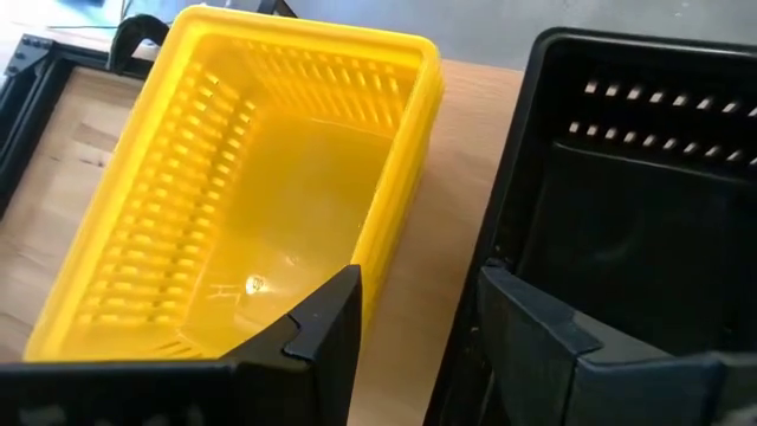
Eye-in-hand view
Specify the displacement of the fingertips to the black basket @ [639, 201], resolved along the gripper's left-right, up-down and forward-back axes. right by 9.6 centimetres / up by 0.4 centimetres / forward by 5.6 centimetres
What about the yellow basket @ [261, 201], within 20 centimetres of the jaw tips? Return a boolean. true
